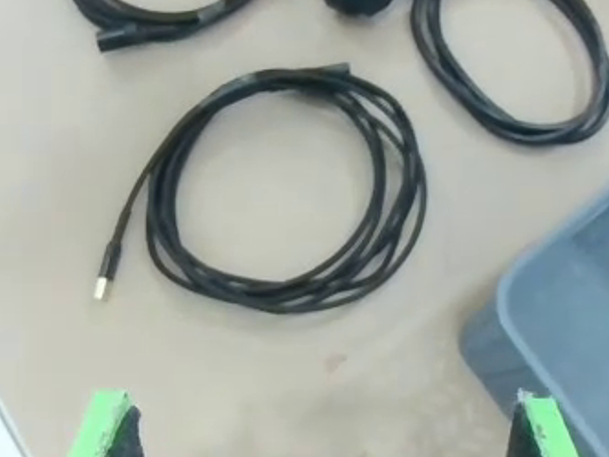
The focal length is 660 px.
Question: The spot at pixel 386,318 is how far from the camera? Reply in plain English.
Answer: Looks like 398 millimeters.

Question: Give me the depth of the spot at pixel 593,46. Reply in plain English.
Answer: The camera is 444 millimeters from the spot at pixel 593,46.

Question: How distant is the spot at pixel 200,33 from the spot at pixel 143,150? Reply in plain English.
Answer: They're about 94 millimeters apart.

Question: How far apart, point to point, are the spot at pixel 598,452 and the spot at pixel 386,318? Reply in plain English.
Answer: About 167 millimeters apart.

Question: How far does the camera sit from the spot at pixel 75,77? Reply in plain English.
Answer: Estimated at 445 millimeters.

Question: what depth is the spot at pixel 536,183 at
Reply in plain English.
Answer: 421 millimeters, roughly.

Question: Need depth of the spot at pixel 143,150 from the camera. Reply in plain English.
Answer: 429 millimeters.

Question: More than 1000 millimeters between the camera and the spot at pixel 200,33?
Answer: no

